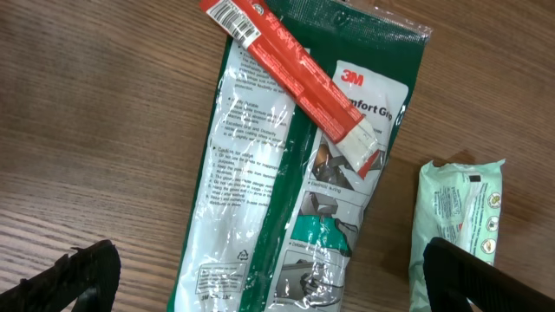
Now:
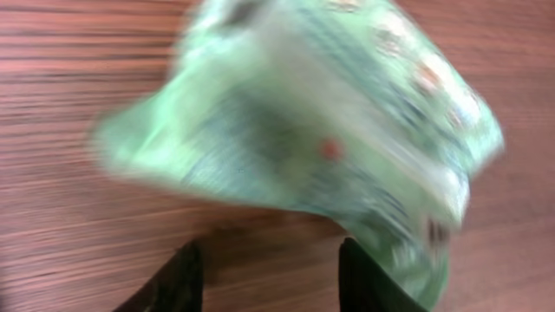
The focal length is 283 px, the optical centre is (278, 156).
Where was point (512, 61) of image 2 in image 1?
out of view
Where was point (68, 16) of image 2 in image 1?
[423, 147]
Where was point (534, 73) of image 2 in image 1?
out of view
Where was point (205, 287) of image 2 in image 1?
on the gripper
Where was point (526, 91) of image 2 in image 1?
out of view
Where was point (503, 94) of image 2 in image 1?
out of view
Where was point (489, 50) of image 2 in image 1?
out of view
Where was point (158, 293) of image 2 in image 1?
on the gripper
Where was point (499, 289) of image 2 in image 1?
out of view
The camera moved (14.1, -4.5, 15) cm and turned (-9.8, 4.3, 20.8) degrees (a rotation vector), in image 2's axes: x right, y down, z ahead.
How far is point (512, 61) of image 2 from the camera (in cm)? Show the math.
Match in image 1: out of view, so can't triangulate
Depth: about 12.9 cm
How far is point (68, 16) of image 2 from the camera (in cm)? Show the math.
Match in image 1: (423, 147)
Lens distortion: small
Without the rotation = (423, 147) rotated by (9.8, -4.3, -20.8) degrees = (381, 52)
Shift in x = 381 - 68 = 313 px
Pixels from centre = 381 - 278 = 103 px
Depth = (focal length * move right - pixels from centre * move ahead) / shift = (283 * 14.1 - 103 * 15) / 313 = (3990.3 - 1545) / 313 = 2445.3 / 313 = 7.8 cm
